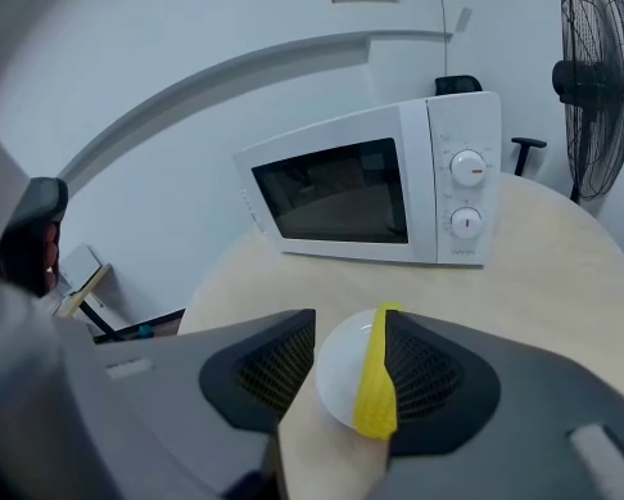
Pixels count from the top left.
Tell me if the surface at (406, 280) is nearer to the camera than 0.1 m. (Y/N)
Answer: N
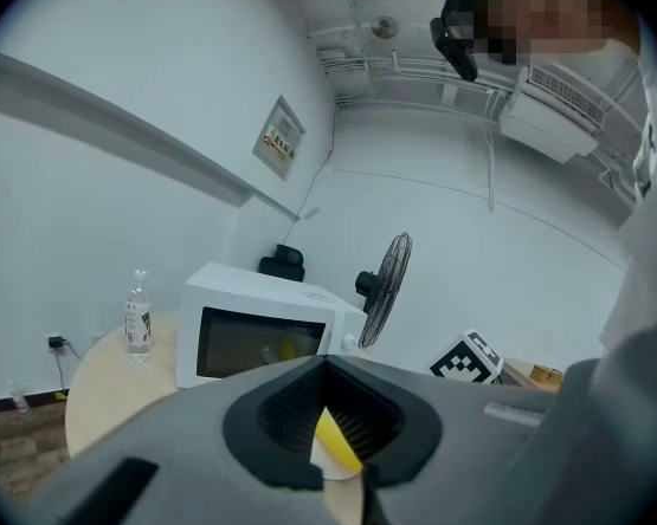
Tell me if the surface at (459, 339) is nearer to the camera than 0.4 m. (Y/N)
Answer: Y
